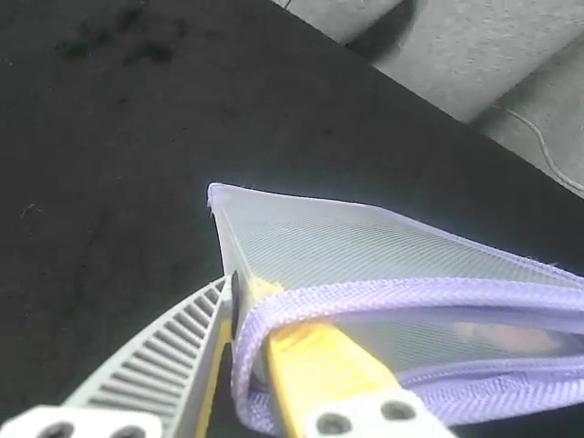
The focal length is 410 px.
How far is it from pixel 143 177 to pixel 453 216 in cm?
23.0

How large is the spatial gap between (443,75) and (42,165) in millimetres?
427

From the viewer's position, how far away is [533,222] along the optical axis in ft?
1.01

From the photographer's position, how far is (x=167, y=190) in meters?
0.30

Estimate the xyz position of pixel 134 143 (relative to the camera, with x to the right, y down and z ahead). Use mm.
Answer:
(-110, -52, 310)

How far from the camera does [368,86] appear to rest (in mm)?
329

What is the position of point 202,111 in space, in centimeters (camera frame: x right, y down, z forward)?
(-6.2, -8.0, 32.4)

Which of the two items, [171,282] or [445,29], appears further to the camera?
[445,29]

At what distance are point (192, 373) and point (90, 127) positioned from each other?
0.896 feet

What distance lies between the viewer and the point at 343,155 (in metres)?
0.32

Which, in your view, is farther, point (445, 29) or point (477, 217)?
point (445, 29)

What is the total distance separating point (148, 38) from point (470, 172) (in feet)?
0.91

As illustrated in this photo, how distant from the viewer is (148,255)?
28.5cm

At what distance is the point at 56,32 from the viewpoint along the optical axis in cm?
33.3

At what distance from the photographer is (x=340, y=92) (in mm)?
330

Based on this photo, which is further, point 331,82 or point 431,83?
point 431,83

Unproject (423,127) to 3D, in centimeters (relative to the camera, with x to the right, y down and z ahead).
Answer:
(11.0, -6.7, 32.1)

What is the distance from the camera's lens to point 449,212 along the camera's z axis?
0.31m

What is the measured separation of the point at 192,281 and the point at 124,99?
15.2 centimetres

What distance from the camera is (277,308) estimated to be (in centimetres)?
10.1

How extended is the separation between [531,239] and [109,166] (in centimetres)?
31.4
